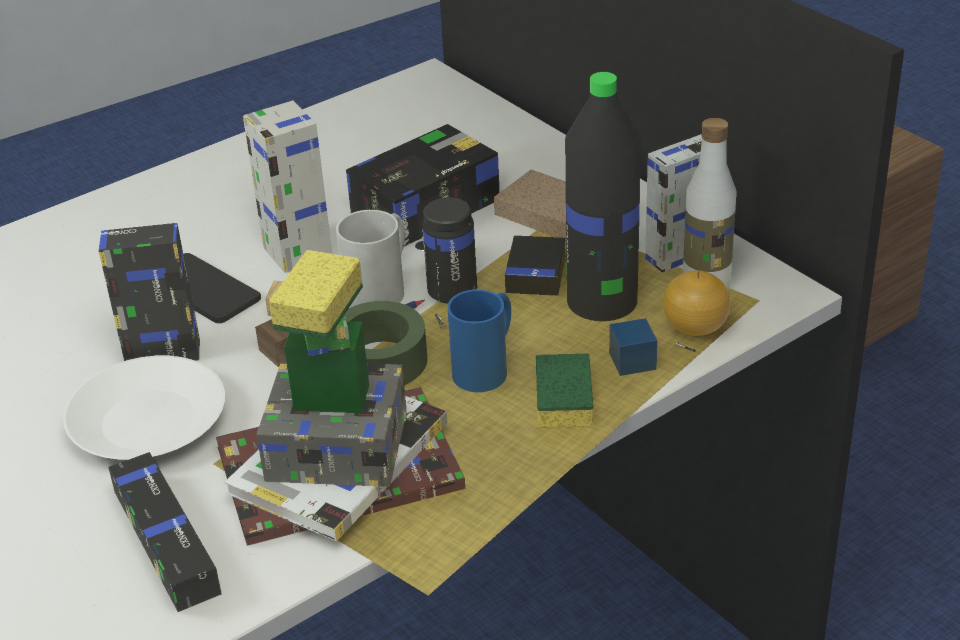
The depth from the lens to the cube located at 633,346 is 5.8 feet.
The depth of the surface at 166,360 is 6.0 feet.
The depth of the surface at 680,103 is 6.7 feet.
